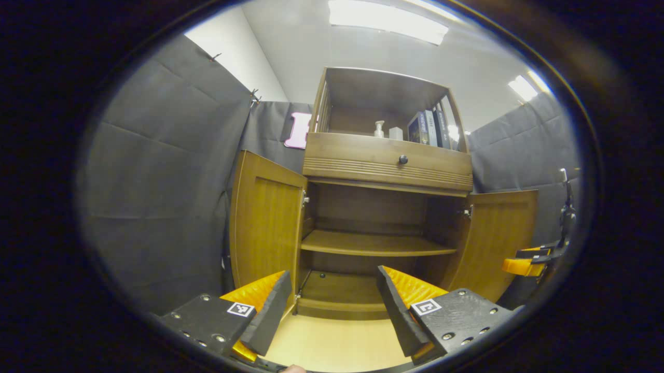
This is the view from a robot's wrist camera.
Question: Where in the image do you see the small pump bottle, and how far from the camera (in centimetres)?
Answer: (379, 129), 70 cm

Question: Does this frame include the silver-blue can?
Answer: No

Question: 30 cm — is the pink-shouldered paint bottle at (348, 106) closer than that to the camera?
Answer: Pink-shouldered paint bottle not visible

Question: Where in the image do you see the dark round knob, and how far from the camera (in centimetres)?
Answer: (403, 160), 46 cm

